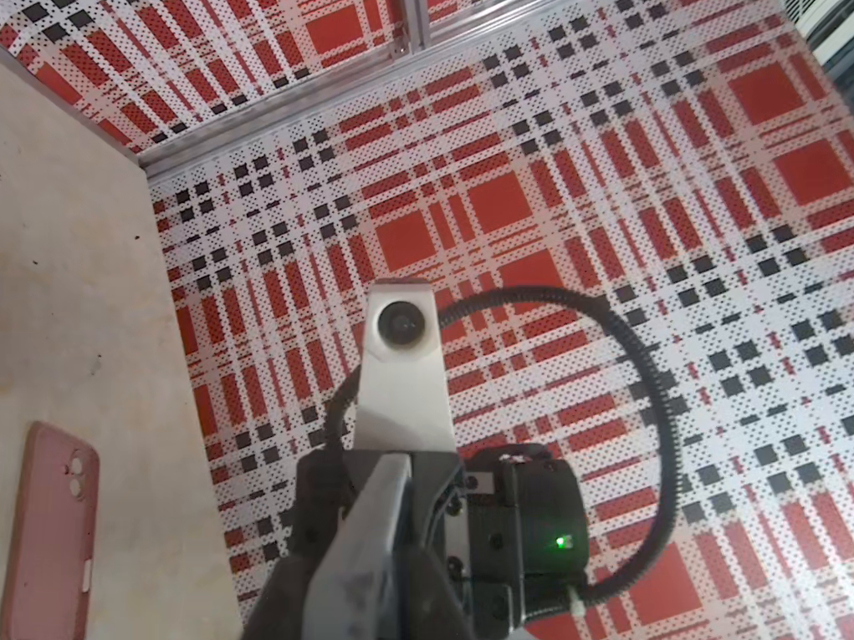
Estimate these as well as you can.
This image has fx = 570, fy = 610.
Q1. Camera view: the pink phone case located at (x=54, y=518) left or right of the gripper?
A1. left

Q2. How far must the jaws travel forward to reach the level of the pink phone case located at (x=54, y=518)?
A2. 10.0 inches

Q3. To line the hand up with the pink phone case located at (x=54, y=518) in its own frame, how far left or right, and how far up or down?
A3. left: 9.1 inches, then down: 10.9 inches

